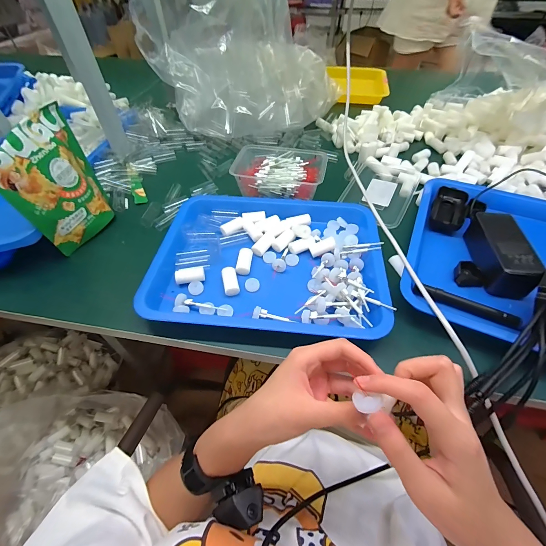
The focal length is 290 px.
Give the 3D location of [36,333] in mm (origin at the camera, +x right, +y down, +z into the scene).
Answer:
(-660, 168, 799)

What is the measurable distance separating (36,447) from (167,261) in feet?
1.830

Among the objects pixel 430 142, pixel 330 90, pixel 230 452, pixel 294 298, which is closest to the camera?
pixel 230 452

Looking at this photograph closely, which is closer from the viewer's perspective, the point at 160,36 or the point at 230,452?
the point at 230,452

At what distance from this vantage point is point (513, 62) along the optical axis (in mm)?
580

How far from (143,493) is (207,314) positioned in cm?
20.9

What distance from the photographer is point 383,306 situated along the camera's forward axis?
0.359 metres

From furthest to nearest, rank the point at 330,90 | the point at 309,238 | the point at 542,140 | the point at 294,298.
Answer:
the point at 330,90 → the point at 542,140 → the point at 309,238 → the point at 294,298

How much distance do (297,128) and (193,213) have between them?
0.383m

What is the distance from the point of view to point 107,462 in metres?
0.358

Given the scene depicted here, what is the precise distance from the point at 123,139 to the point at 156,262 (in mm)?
412

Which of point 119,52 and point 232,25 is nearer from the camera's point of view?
point 232,25

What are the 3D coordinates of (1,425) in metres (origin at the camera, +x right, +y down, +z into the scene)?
(-0.610, 0.342, 0.643)

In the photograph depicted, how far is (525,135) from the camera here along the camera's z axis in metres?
0.595

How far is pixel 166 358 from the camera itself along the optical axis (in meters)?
1.018

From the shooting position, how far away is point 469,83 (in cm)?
84.5

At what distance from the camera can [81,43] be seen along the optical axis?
524 mm

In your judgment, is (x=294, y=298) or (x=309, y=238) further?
(x=309, y=238)

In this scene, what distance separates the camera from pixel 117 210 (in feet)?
1.757

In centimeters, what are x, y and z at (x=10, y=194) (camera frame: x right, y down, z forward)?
(-34.6, -10.3, 37.8)

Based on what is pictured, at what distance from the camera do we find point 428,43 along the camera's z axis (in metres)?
1.608

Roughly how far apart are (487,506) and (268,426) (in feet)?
0.502

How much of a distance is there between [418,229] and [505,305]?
157mm
